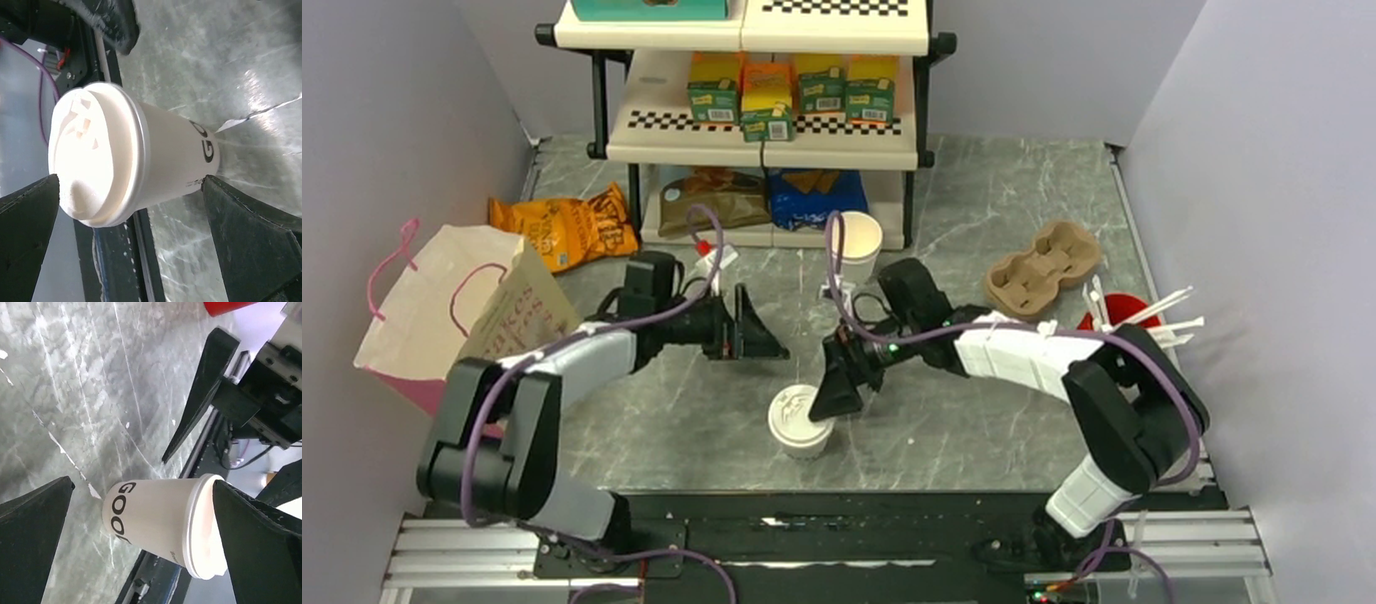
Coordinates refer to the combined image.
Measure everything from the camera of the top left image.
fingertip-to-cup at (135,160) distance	30 millimetres
